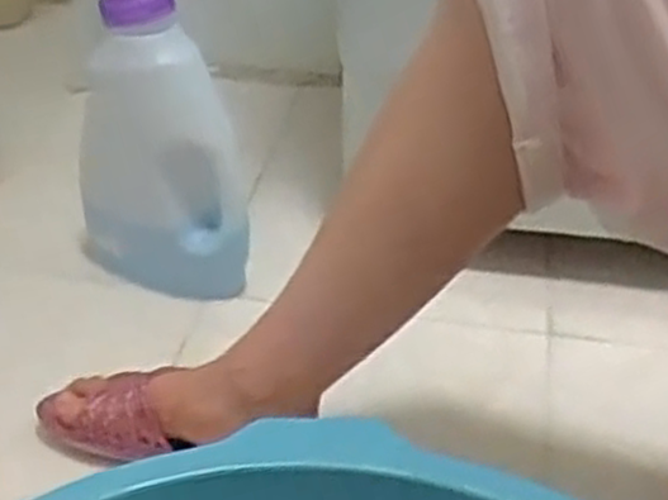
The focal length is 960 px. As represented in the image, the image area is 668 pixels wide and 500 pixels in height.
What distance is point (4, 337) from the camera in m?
0.84

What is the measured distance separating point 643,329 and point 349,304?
12.98 inches

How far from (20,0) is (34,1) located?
2.6cm

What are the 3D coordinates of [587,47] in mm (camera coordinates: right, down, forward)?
(113, -91, 484)

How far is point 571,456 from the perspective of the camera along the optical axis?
2.380ft

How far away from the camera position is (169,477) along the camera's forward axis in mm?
421

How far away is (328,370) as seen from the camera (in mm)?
630

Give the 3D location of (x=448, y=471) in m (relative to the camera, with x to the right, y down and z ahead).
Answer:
(0.049, 0.099, 0.430)

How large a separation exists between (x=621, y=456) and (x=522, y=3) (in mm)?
373

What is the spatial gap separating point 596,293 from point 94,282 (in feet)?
1.48

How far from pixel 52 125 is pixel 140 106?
419 millimetres

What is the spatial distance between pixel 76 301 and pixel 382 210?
40.9cm

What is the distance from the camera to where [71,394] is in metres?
0.70

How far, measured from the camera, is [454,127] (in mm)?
553

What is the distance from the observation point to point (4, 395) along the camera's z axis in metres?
0.79

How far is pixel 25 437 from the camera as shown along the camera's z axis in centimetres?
75.2

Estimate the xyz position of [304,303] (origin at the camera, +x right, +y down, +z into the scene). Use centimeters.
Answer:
(-2.1, 3.5, 61.2)

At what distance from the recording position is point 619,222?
1.720 ft
